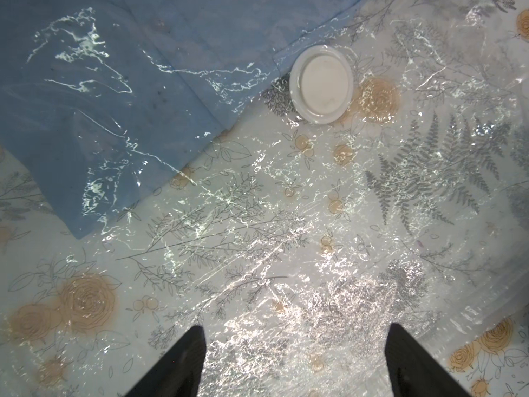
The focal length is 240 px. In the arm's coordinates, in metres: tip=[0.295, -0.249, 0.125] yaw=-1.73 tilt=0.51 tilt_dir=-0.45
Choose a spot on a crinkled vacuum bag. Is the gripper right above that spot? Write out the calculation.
Crinkled vacuum bag: pixel (315, 234)
Going straight down, the gripper lands at: (271, 266)
Gap right in the image ≈ 0.039 m
Gap up in the image ≈ 0.024 m
Image right, in the arm's axes = (cos(yaw), sin(yaw)) = (cos(-1.73), sin(-1.73)) = (-0.159, -0.987)
Image up, in the arm's axes = (-sin(yaw), cos(yaw)) = (0.987, -0.159)
Move = gap right × image right + gap up × image up = 0.039 × (-0.159, -0.987) + 0.024 × (0.987, -0.159) = (0.017, -0.042) m
Target = tip + move = (0.295, -0.249) + (0.017, -0.042) = (0.312, -0.291) m
Distance to move = √(0.017² + (-0.042)²) = 0.045 m
Lined up (within 0.02 m)? 0.045 ≥ 0.02, so no
